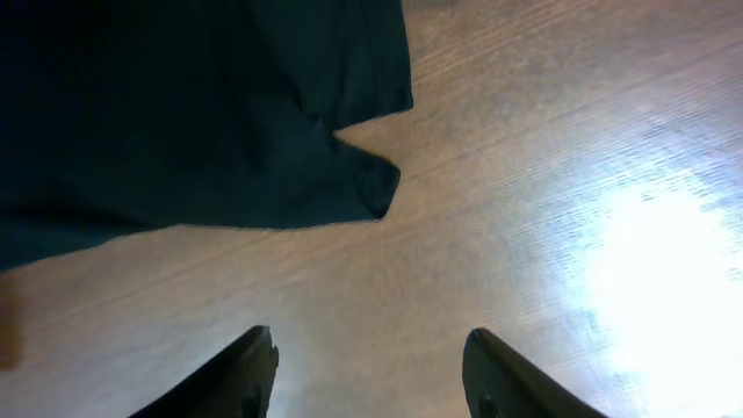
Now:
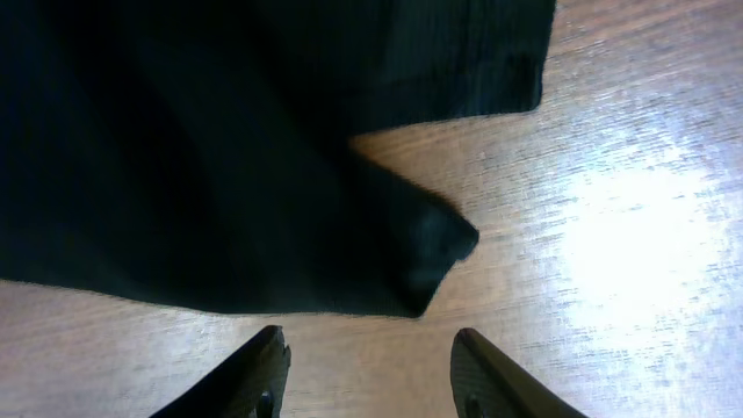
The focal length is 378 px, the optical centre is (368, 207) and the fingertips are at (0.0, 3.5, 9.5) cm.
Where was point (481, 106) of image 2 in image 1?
[388, 110]
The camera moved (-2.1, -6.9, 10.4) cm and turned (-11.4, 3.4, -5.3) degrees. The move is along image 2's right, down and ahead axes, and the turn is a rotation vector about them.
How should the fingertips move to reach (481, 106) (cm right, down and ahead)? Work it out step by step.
In image 1: (388, 110)
Lens distortion: small
Without the rotation = (388, 110) rotated by (11.4, -3.4, 5.3) degrees = (379, 26)
Parallax in x = 379 - 481 = -102 px
Pixels from centre = 379 - 368 = 11 px
Depth = (focal length * move right - pixels from centre * move ahead) / parallax = (378 * (-2.1) - 11 * 10.4) / (-102) = (-793.8 - 114.4) / (-102) = -908.2 / (-102) = 8.9 cm
Right of the camera = (x - centre x) * depth / focal length = (481 - 368) * 8.9 / 378 = 2.7 cm
Down from the camera = (y - centre y) * depth / focal length = (106 - 207) * 8.9 / 378 = -2.4 cm
From the fingertips = (right, down, depth) - fingertips = (2.7, -2.4, 8.9) - (0.0, 3.5, 9.5) = (2.7, -5.9, -0.6) cm
Would the fingertips close on that exact spot? no
